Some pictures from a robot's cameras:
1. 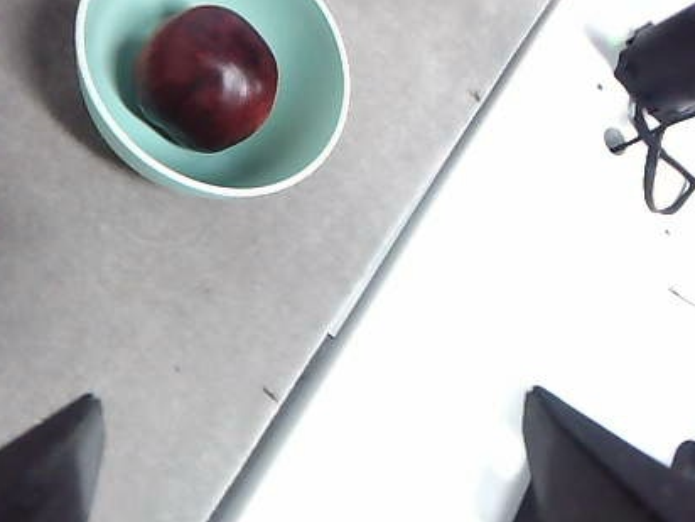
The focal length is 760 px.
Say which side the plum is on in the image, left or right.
left

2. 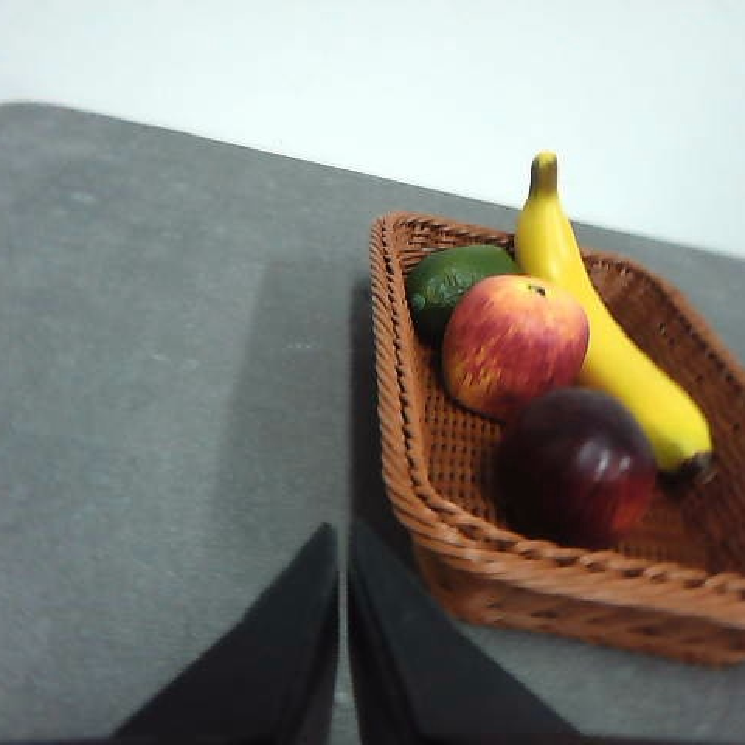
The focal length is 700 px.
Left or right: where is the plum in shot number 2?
right

